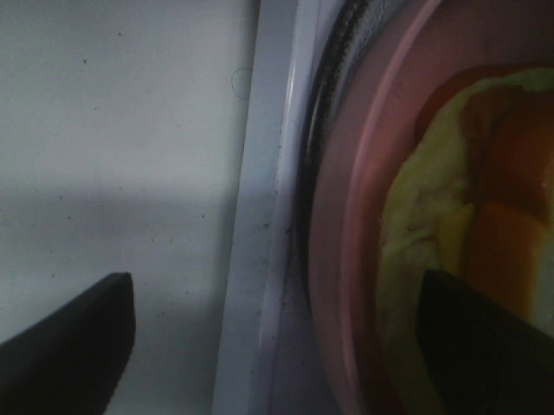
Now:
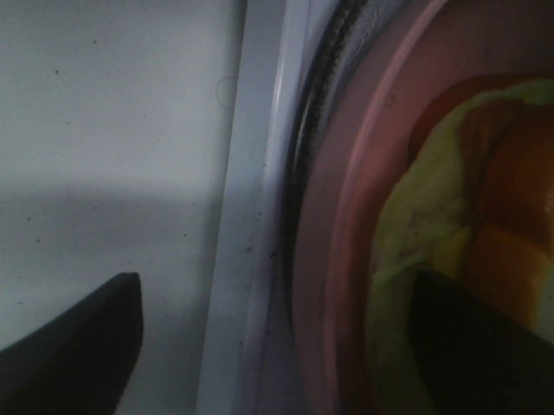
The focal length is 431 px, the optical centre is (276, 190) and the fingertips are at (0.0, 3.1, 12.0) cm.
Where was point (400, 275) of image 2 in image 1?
[408, 248]
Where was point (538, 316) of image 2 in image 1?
[537, 284]
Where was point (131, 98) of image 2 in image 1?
[152, 89]
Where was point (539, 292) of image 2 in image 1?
[538, 261]
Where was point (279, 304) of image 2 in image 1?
[295, 276]
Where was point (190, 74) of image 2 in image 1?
[206, 66]
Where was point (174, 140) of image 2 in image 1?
[192, 127]
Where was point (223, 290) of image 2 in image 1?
[242, 264]
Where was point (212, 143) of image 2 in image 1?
[228, 131]
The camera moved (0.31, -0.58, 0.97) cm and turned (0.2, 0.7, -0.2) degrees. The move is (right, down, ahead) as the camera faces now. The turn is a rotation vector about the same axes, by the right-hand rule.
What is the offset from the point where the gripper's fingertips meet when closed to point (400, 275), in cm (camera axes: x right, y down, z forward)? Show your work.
Same point in image 1: (408, 248)
Lens distortion: small
Corrected for the turn = (408, 248) rotated by (-0.2, -0.7, 0.2) degrees = (402, 250)
Parallax in y = 250 - 275 = -25 px
Pixels from centre = 250 - 190 = 60 px
Depth = (focal length * move down - pixels from centre * move ahead) / parallax = (431 * (-0.58) - 60 * 0.97) / (-25) = (-249.98 - 58.2) / (-25) = -308.18 / (-25) = 12.3 cm
Right of the camera = (x - centre x) * depth / focal length = (400 - 276) * 12.3 / 431 = 3.5 cm
Down from the camera = (y - centre y) * depth / focal length = (275 - 190) * 12.3 / 431 = 2.4 cm
From the fingertips = (right, down, depth) - fingertips = (3.5, 2.4, 12.3) - (0.0, 3.1, 12.0) = (3.5, -0.7, 0.3) cm
Between the fingers? maybe
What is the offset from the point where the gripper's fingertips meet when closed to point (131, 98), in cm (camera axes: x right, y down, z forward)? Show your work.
Same point in image 1: (152, 89)
Lens distortion: small
Corrected for the turn = (152, 89) rotated by (-0.2, -0.7, 0.2) degrees = (147, 90)
Parallax in x = 147 - 131 = 16 px
Pixels from centre = 147 - 276 = -129 px
Depth = (focal length * move right - pixels from centre * move ahead) / parallax = (431 * 0.31 - (-129) * 0.97) / 16 = (133.61 - (-125.13)) / 16 = 258.74 / 16 = 16.2 cm
Right of the camera = (x - centre x) * depth / focal length = (131 - 276) * 16.2 / 431 = -5.5 cm
Down from the camera = (y - centre y) * depth / focal length = (98 - 190) * 16.2 / 431 = -3.5 cm
From the fingertips = (right, down, depth) - fingertips = (-5.5, -3.5, 16.2) - (0.0, 3.1, 12.0) = (-5.5, -6.6, 4.2) cm
Between the fingers? no
